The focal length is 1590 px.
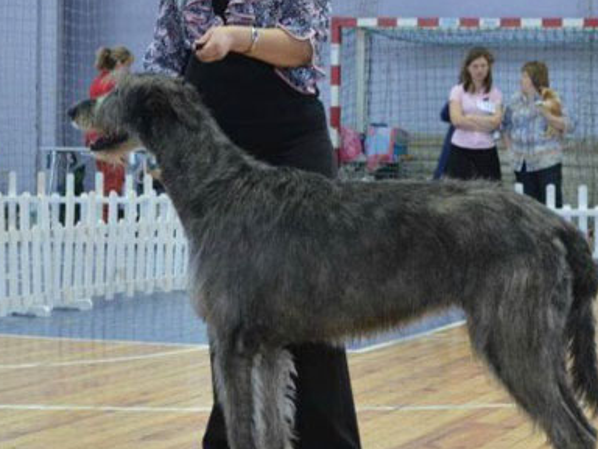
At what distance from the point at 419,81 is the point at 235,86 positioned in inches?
532

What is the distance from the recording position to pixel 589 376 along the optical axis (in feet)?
14.6

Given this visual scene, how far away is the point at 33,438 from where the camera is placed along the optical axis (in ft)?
19.6

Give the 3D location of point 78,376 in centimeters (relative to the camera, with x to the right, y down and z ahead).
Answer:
(-105, 72, 763)

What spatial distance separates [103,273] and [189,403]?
4.21 metres

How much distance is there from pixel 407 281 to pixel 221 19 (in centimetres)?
109

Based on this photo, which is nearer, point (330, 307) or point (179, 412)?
point (330, 307)

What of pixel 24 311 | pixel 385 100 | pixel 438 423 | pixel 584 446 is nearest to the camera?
pixel 584 446

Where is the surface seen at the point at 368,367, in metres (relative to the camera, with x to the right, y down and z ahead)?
(0.35, 0.71, 7.96)

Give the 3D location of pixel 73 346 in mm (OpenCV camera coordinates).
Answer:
(-1228, 667, 8727)

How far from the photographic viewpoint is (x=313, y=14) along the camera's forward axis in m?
4.97

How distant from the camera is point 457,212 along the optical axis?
14.6 ft

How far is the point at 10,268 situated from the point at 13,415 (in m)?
3.75

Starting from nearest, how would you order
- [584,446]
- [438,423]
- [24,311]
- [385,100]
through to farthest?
1. [584,446]
2. [438,423]
3. [24,311]
4. [385,100]

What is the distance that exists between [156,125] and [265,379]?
2.68 ft

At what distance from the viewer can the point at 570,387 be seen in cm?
445

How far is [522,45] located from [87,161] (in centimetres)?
547

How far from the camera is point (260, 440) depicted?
15.5 feet

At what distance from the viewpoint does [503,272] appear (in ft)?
14.3

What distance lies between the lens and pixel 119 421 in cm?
637

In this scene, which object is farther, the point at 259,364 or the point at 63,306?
the point at 63,306

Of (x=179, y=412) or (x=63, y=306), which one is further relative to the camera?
(x=63, y=306)

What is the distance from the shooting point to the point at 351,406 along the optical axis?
519cm
